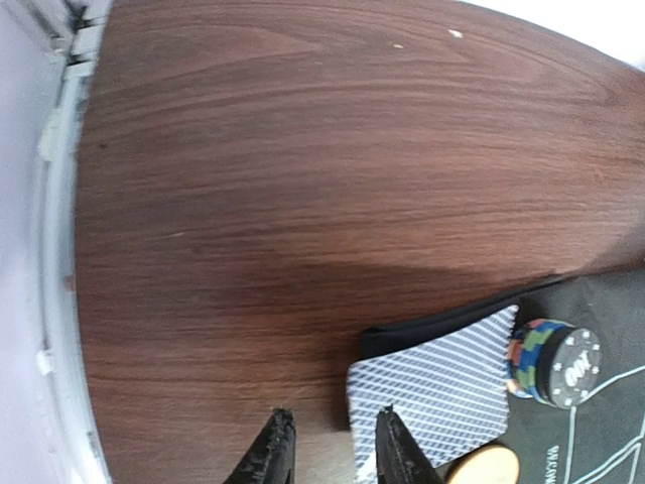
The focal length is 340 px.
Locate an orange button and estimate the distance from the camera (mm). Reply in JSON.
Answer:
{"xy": [483, 469], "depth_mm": 135}

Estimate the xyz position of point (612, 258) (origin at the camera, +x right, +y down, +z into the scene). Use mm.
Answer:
(181, 4, 168)

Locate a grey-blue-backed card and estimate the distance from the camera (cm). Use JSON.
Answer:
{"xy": [433, 387], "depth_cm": 12.5}

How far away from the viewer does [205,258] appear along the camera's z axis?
5.15 inches

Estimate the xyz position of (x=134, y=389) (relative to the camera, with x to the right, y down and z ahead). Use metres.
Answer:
(-0.085, 0.059, 0.121)

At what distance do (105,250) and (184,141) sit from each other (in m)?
0.059

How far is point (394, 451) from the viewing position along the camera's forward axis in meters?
0.069

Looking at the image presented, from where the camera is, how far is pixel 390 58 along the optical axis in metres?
0.152

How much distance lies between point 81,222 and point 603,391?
30.6 cm

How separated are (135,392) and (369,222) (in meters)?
0.126

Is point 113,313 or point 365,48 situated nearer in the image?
point 113,313

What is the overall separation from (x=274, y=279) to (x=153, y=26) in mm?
147

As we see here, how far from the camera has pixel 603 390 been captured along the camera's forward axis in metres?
0.157

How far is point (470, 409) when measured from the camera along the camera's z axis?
0.429 feet

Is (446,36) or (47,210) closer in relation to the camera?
(47,210)

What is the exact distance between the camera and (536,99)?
0.167m

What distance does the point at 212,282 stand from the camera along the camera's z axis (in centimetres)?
13.1

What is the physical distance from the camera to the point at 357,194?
143mm

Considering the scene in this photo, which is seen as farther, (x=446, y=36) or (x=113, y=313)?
(x=446, y=36)
